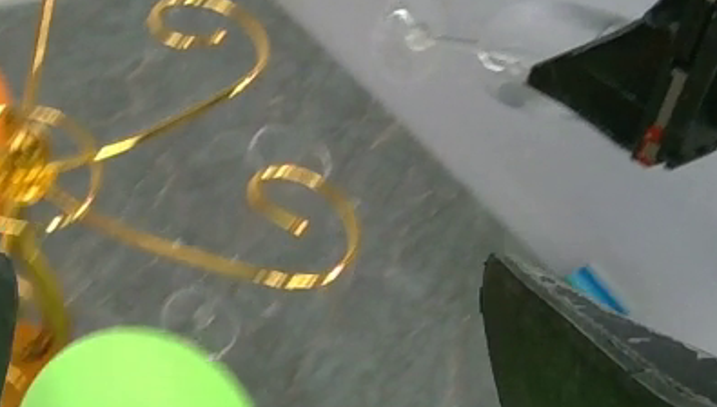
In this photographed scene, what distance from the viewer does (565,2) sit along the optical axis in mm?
801

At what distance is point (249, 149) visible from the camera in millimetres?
790

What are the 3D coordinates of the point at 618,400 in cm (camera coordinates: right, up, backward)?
(3.0, -2.3, -9.8)

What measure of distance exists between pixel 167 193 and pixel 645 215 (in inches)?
18.88

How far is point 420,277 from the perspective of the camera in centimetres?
78.1

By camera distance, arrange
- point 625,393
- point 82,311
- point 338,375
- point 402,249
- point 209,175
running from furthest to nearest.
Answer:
point 402,249 → point 209,175 → point 338,375 → point 82,311 → point 625,393

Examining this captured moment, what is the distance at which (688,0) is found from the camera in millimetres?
364

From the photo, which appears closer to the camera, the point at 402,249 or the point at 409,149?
the point at 402,249

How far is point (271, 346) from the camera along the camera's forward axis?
25.84 inches

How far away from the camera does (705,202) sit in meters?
0.79

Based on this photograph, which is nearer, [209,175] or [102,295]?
[102,295]

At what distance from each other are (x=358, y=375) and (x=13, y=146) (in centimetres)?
45.7

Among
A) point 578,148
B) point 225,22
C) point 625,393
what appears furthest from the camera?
point 225,22

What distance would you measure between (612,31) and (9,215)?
0.996 ft

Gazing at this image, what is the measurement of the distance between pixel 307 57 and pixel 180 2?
163 mm

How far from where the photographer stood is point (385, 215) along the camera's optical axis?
0.81m

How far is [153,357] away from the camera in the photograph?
9.24 inches

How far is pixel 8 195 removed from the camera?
0.27 m

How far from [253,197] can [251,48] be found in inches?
9.27

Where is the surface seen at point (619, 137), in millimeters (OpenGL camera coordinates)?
(128, 34, -408)

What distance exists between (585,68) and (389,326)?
368mm

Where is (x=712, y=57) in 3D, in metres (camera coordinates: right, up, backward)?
(0.149, 0.063, -0.350)

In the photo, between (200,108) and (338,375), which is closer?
(338,375)
